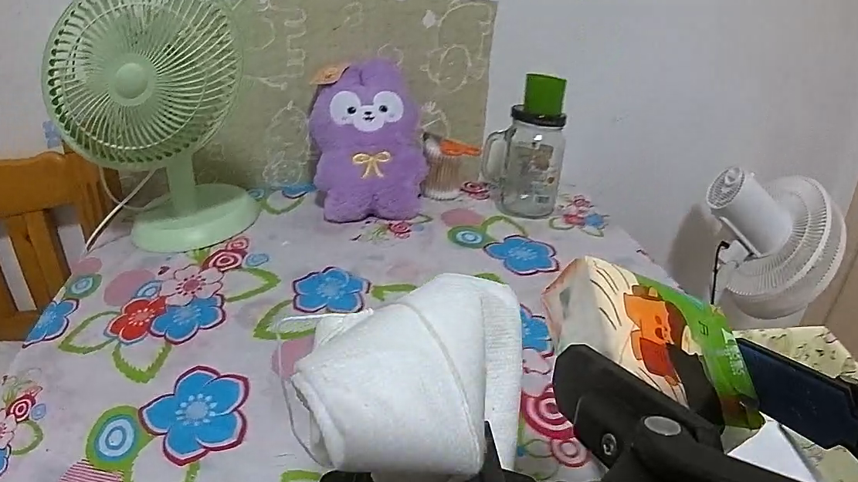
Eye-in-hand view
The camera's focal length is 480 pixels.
[request] Does the purple plush toy stretch wider than 63mm?
[A] No
[B] Yes
[reply] B
[request] which of the white cloth located at x=399, y=388 and the purple plush toy does the camera see from farther away
[A] the purple plush toy
[B] the white cloth
[reply] A
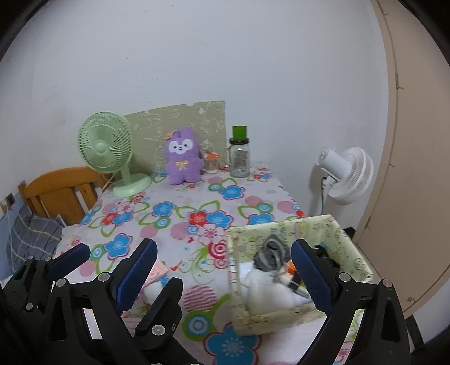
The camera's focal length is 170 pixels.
[request] which of the purple plush toy and the patterned fabric bin does the camera see from farther away
[A] the patterned fabric bin
[B] the purple plush toy
[reply] B
